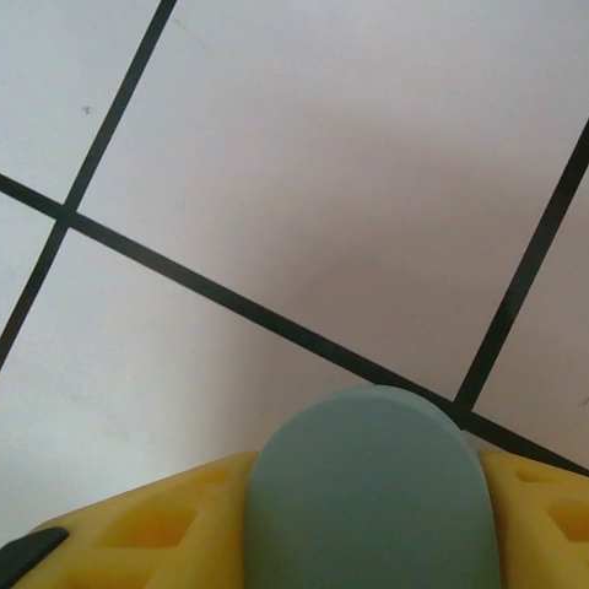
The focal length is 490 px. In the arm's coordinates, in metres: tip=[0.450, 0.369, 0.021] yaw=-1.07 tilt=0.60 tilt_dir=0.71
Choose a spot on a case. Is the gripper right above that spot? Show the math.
Case: pixel (374, 486)
Spot straight below the gripper: (372, 478)
Gap right in the image ≈ 0.003 m
Gap up in the image ≈ 0.004 m
Image right, in the arm's axes = (cos(yaw), sin(yaw)) = (cos(-1.07), sin(-1.07)) = (0.480, -0.877)
Image up, in the arm's axes = (-sin(yaw), cos(yaw)) = (0.877, 0.480)
Move = gap right * image right + gap up * image up = 0.003 * (0.480, -0.877) + 0.004 * (0.877, 0.480) = (0.005, -0.001) m
New position = tip + move = (0.450, 0.369) + (0.005, -0.001) = (0.455, 0.368) m
Distance to move = sqrt(0.005^2 + (-0.001)^2) = 0.005 m
Lined up (within 0.02 m)? 0.005 < 0.02, so yes
